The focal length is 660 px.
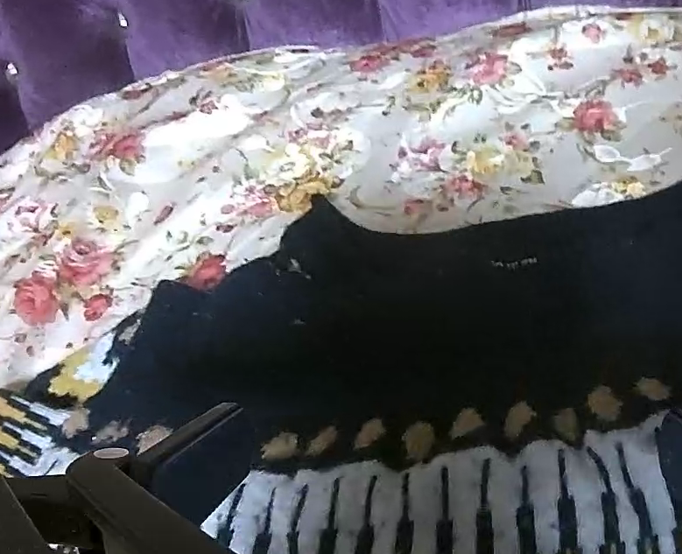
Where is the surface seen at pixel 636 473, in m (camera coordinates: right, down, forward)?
(0.070, 0.049, 0.142)

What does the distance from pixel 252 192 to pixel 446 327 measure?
0.132 m

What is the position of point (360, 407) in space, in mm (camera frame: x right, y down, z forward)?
(5, 37, 185)

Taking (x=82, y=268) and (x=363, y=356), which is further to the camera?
(x=82, y=268)

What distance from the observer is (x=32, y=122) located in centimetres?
44.5

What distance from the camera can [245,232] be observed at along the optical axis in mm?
282

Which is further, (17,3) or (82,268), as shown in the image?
(17,3)

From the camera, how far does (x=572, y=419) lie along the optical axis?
0.159 metres

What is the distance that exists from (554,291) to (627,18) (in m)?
0.192

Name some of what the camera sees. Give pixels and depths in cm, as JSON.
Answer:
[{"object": "floral bedspread", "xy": [221, 171], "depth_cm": 30.8}, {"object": "small knitted sweater", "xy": [519, 311], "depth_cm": 20.0}]

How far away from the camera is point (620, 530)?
0.136 meters

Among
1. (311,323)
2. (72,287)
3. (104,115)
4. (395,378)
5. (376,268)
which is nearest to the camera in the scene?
(395,378)

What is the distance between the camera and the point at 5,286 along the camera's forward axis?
0.311 m

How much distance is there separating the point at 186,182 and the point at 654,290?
0.719 ft

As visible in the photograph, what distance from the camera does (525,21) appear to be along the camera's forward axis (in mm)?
345

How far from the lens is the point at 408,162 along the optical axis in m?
0.284

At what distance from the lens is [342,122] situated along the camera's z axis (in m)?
0.319

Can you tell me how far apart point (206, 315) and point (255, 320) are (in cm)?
2.1
